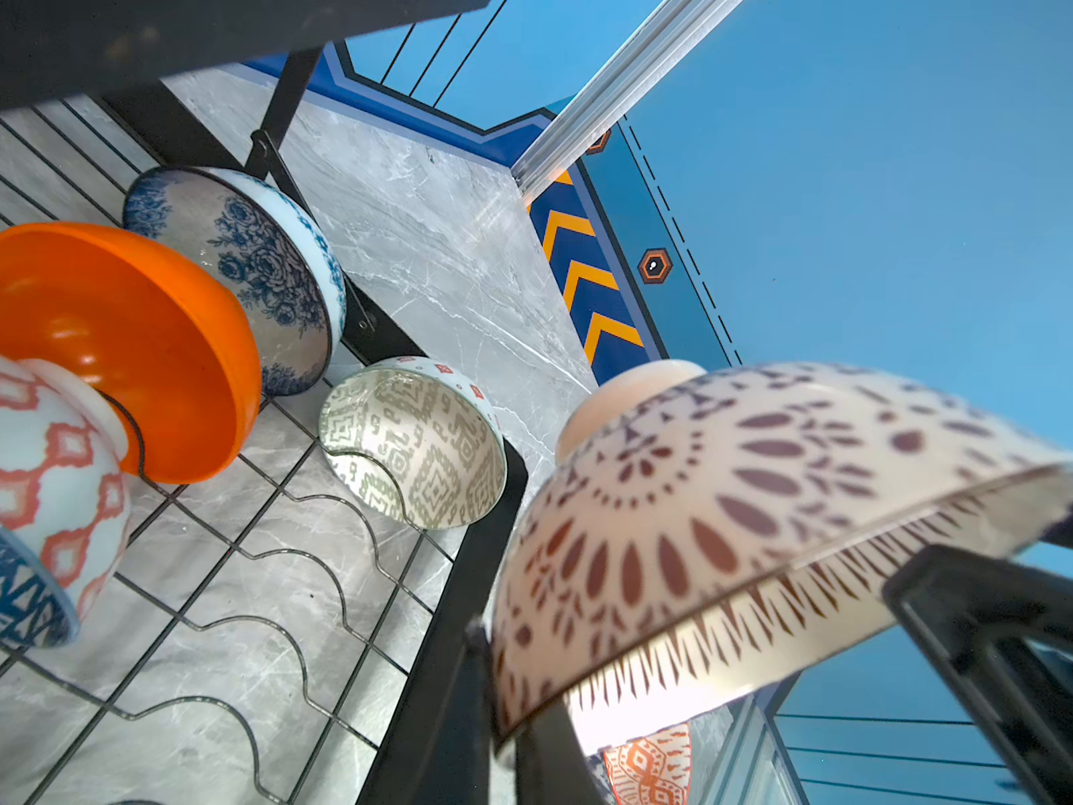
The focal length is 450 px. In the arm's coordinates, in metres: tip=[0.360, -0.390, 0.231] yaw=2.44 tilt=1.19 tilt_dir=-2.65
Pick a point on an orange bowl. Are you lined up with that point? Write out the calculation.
Orange bowl: pixel (142, 347)
Going straight down, the gripper lands at: (209, 689)
Gap right in the image ≈ -0.081 m
Gap up in the image ≈ 0.122 m
Image right, in the arm's axes = (cos(yaw), sin(yaw)) = (cos(2.44), sin(2.44)) = (-0.764, 0.645)
Image up, in the arm's axes = (-sin(yaw), cos(yaw)) = (-0.645, -0.764)
Move = gap right × image right + gap up × image up = -0.081 × (-0.764, 0.645) + 0.122 × (-0.645, -0.764) = (-0.017, -0.145) m
New position = tip + move = (0.360, -0.390) + (-0.017, -0.145) = (0.343, -0.535) m
Distance to move = √((-0.017)² + (-0.145)²) = 0.146 m
Lined up (within 0.02 m)? 0.146 ≥ 0.02, so no
